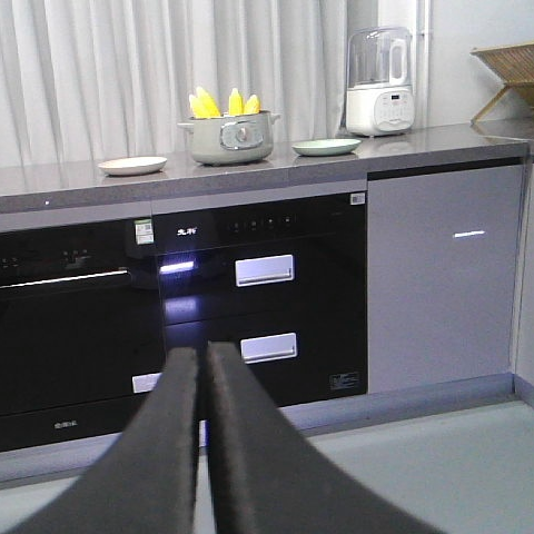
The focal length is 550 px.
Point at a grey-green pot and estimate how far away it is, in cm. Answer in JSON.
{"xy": [231, 138], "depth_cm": 147.6}
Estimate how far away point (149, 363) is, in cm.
152.5
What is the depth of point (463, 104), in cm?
212.2
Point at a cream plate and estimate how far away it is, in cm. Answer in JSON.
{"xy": [132, 165], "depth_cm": 161.1}
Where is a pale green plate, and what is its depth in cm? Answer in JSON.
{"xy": [326, 147], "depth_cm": 152.9}
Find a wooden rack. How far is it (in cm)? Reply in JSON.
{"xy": [521, 72], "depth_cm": 193.7}
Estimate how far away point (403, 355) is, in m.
1.646
